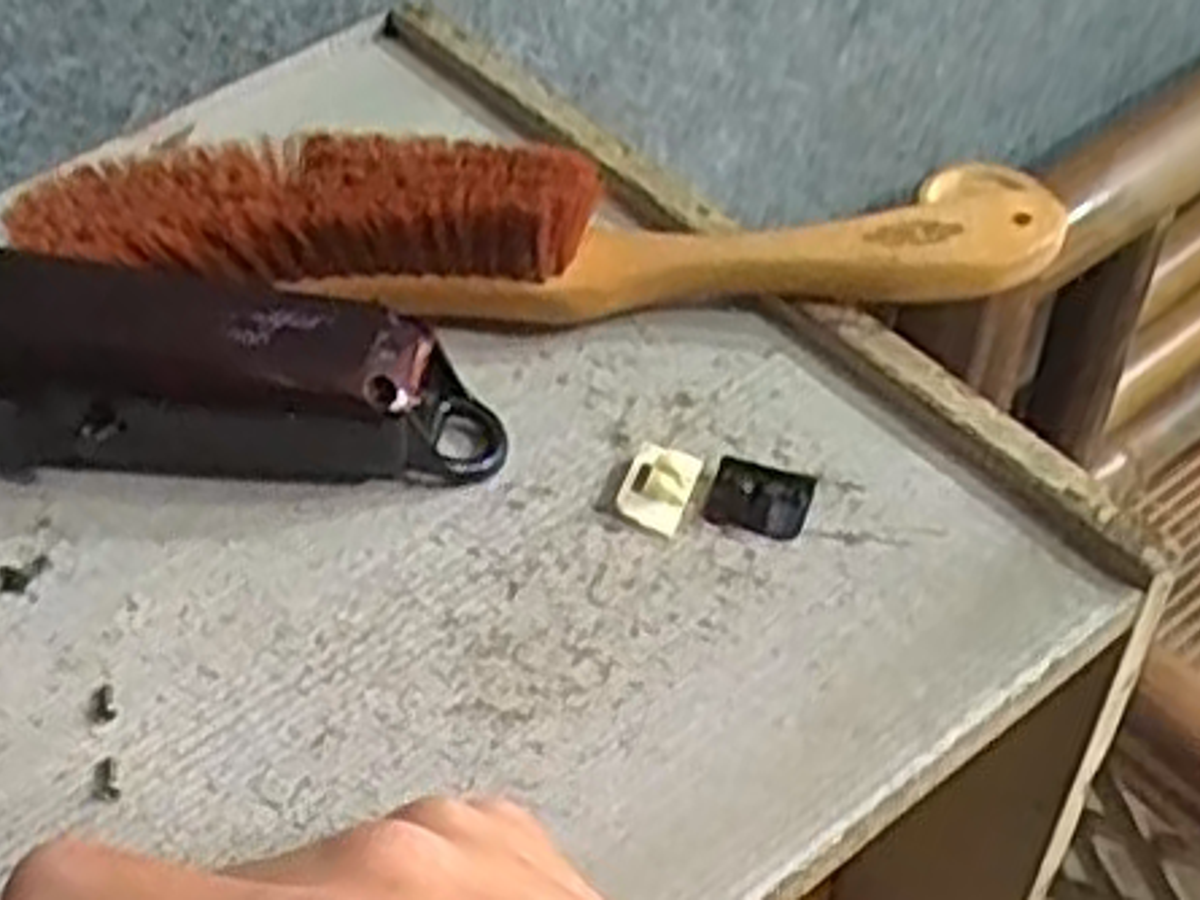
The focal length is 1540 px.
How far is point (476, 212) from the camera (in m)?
0.38
